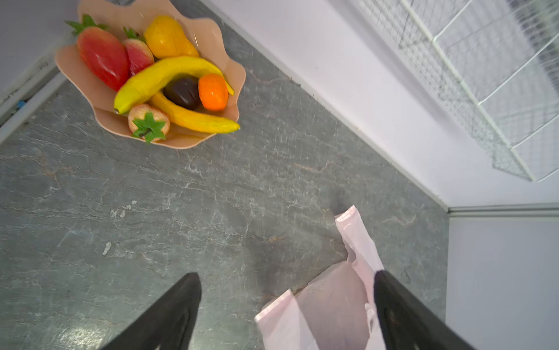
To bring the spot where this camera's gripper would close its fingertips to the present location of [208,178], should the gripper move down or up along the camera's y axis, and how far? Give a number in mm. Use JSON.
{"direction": "up", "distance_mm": 41}

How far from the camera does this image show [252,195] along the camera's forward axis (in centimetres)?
40.7

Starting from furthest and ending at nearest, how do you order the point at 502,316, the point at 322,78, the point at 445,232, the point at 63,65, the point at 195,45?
the point at 445,232 > the point at 502,316 > the point at 322,78 > the point at 195,45 > the point at 63,65

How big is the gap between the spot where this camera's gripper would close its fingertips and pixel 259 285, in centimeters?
32.8

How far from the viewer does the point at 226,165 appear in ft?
1.292

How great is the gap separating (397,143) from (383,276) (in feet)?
2.030

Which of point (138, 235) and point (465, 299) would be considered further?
point (465, 299)

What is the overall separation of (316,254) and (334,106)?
379 millimetres

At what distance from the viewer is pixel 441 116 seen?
48.6 centimetres

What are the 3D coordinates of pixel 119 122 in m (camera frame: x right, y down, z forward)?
(-0.233, -0.067, 0.281)

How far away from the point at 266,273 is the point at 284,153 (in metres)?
0.244

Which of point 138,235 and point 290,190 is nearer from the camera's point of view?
point 138,235

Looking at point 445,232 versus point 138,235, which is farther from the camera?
point 445,232

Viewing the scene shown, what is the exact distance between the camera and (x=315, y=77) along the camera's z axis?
0.519m

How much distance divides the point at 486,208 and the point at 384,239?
45.5 centimetres

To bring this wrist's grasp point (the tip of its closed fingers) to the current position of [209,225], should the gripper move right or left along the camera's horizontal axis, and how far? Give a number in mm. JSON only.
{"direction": "left", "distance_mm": 132}

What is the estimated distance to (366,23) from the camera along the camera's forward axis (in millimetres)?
384

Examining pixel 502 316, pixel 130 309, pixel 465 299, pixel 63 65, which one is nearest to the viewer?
pixel 63 65

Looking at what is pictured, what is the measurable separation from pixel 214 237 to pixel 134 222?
0.126 meters

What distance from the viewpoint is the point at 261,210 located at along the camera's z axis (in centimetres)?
41.1

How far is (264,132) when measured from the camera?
0.448m

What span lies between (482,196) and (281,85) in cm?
76.1

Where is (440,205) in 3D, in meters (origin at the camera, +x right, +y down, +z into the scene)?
(0.609, 0.119, 0.750)

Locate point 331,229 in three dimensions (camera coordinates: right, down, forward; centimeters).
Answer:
(12.5, 13.2, 48.7)

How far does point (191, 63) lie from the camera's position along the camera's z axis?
338 mm

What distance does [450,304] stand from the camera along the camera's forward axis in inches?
26.03

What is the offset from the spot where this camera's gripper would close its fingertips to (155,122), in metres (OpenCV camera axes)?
(-0.174, -0.115, 0.176)
